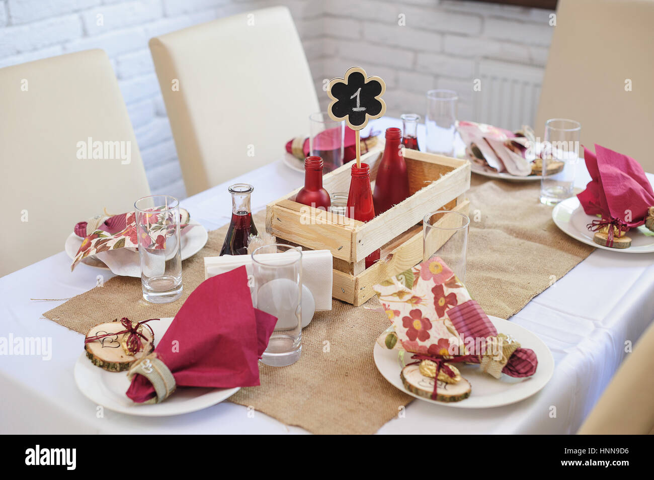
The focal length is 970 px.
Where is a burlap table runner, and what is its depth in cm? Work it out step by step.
Position in the image: (350, 332)
Edges: (48, 316), (589, 250)
Size in pixels = √((589 - 48)² + (316 - 250)²) = 545 px
True size ≈ 85.8 cm
Depth = focal length · true size / size in pixels = 970 · 85.8 / 545 = 152.7 cm
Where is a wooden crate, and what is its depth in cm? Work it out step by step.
Position in the image: (379, 230)
Edges: (283, 242), (470, 181)
Size in pixels = √((470 - 283)² + (242 - 181)²) = 197 px
True size ≈ 32.2 cm
Depth = focal length · true size / size in pixels = 970 · 32.2 / 197 = 158.5 cm
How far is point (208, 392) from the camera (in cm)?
131.1
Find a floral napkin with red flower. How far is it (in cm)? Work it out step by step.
Position in the image: (442, 318)
Edges: (379, 284), (534, 371)
Size in pixels = √((534 - 379)² + (371 - 284)²) = 178 px
True size ≈ 24.8 cm
Depth = focal length · true size / size in pixels = 970 · 24.8 / 178 = 135.1 cm
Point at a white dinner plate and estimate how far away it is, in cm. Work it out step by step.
Position in the image: (480, 379)
Edges: (383, 376), (553, 370)
Size in pixels = √((553 - 383)² + (376 - 370)²) = 170 px
True size ≈ 23.4 cm
Depth = focal length · true size / size in pixels = 970 · 23.4 / 170 = 133.5 cm
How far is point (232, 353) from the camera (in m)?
1.320
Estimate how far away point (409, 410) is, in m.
1.306
